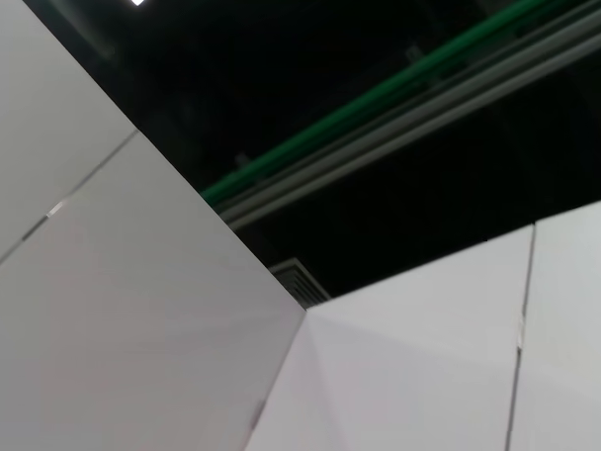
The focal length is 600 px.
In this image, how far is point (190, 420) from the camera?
77.1cm

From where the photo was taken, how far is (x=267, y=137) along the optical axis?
114.33 inches

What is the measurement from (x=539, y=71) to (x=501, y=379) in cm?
169.6

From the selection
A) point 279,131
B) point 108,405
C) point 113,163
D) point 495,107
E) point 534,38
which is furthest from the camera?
point 279,131

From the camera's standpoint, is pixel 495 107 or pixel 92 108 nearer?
pixel 92 108

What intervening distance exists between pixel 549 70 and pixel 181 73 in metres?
1.64

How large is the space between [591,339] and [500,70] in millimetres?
1692

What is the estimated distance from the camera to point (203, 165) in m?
3.13

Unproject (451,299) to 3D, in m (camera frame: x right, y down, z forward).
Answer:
(0.188, 0.092, 0.748)

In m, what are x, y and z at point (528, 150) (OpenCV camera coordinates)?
(0.919, -0.301, 2.427)

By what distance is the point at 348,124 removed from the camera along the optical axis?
2497mm

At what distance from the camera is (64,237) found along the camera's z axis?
2.352 ft

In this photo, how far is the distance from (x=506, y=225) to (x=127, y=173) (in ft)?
7.11

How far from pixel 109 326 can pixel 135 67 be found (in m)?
2.42

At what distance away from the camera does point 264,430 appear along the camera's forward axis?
2.725 ft

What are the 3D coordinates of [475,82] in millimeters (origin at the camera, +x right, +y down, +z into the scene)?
(615, -501, 2112)

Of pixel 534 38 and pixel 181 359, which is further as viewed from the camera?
pixel 534 38

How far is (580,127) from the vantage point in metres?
2.31

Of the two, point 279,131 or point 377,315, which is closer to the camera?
point 377,315

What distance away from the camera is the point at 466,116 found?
7.310ft

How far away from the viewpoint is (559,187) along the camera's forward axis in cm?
246.7

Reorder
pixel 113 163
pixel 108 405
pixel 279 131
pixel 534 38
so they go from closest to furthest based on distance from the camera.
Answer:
pixel 108 405
pixel 113 163
pixel 534 38
pixel 279 131

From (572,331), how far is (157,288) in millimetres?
501
